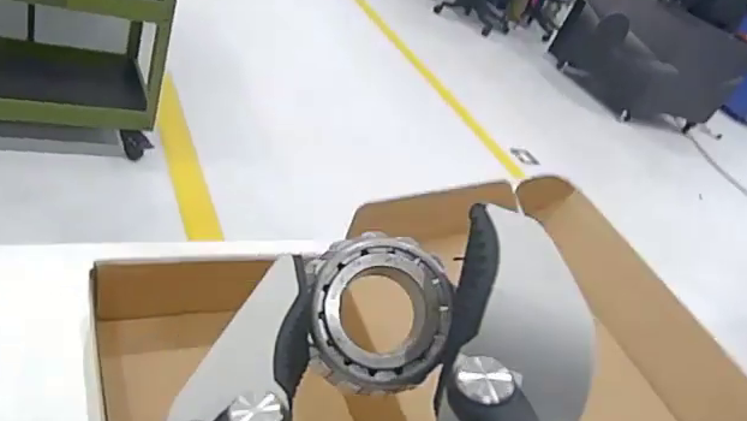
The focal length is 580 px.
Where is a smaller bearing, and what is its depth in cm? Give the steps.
Pixel: (363, 371)
Opposite edges: (381, 236), (381, 392)
Span in the image = 392 − 236 = 156 px
Real span ≈ 3.3 cm
Depth = focal length × real span / span in the image = 580 × 3.3 / 156 = 12.3 cm
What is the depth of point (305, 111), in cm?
220.6
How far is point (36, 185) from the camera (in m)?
1.451
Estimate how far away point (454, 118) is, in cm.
266.1
